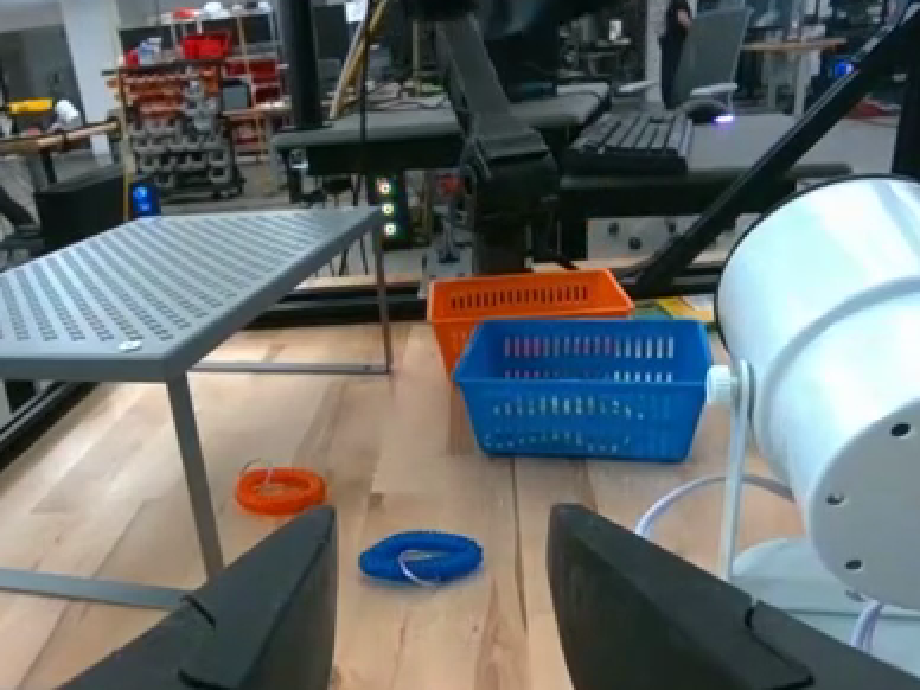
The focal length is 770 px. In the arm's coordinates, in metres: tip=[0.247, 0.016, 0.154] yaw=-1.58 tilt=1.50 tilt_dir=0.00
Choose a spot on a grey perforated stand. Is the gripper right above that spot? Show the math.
Grey perforated stand: at (110, 311)
Spot straight below the gripper: below the picture
Gap right in the picture ≈ -0.155 m
Gap up in the picture ≈ 0.286 m
Picture right, in the arm's axes = (cos(yaw), sin(yaw)) = (cos(-1.58), sin(-1.58)) = (-0.009, -1.000)
Picture up, in the arm's axes = (-sin(yaw), cos(yaw)) = (1.000, -0.009)
Move = gap right × picture right + gap up × picture up = -0.155 × (-0.009, -1.000) + 0.286 × (1.000, -0.009) = (0.287, 0.152) m
Goal = tip + move = (0.247, 0.016) + (0.287, 0.152) = (0.534, 0.168) m
Length of the move = √(0.287² + 0.152²) = 0.325 m
Lined up (within 0.02 m)? 0.325 ≥ 0.02, so no
